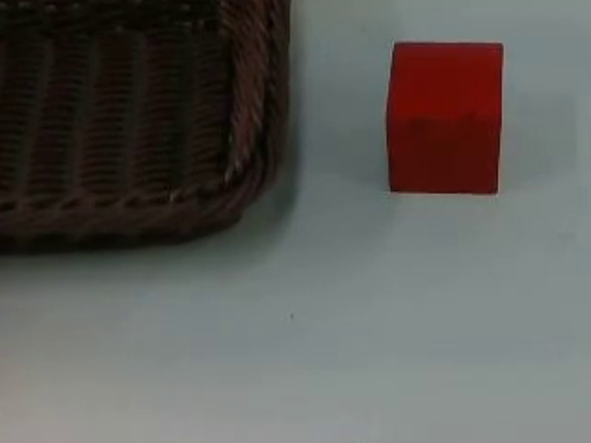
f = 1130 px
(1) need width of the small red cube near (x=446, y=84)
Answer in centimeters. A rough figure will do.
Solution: 5 centimeters
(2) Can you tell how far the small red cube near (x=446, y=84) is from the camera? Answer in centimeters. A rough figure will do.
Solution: 48 centimeters
